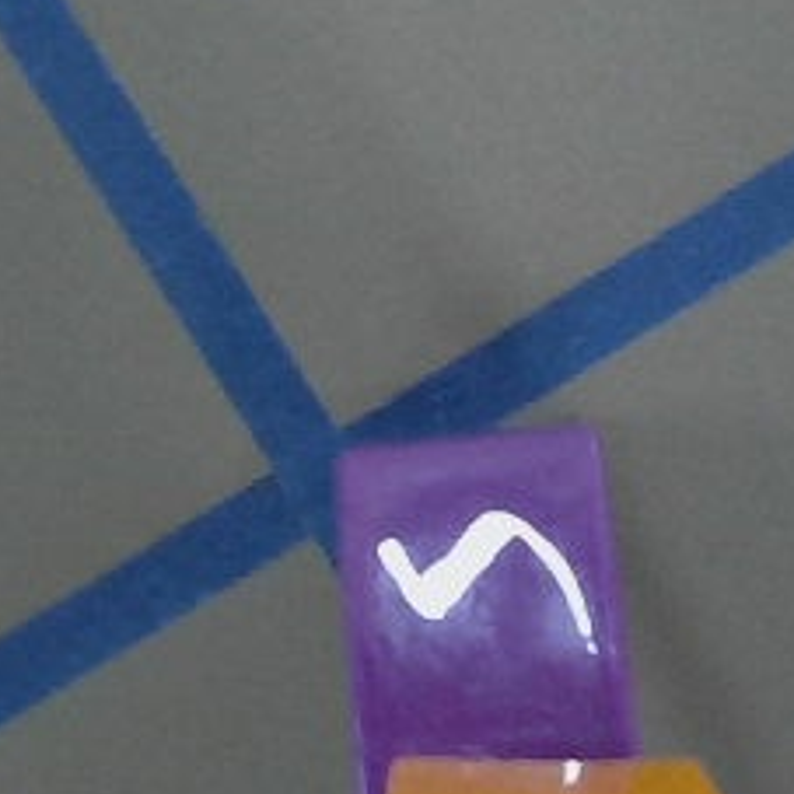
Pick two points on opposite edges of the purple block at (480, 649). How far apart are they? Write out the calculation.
Actual size: about 3.0 cm
Edge pixels: (354, 663), (622, 635)
Apparent size = sqrt((622 - 354)^2 + (663 - 635)^2) = 269 px
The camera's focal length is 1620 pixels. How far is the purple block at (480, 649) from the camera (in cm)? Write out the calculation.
Depth = focal length * actual size / apparent size = 1620 * 3.0 / 269 = 18.1 cm
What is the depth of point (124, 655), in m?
0.210
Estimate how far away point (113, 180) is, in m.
0.210
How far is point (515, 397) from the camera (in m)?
0.206
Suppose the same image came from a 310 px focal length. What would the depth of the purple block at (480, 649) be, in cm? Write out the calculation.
Depth = focal length * actual size / apparent size = 310 * 3.0 / 269 = 3.5 cm
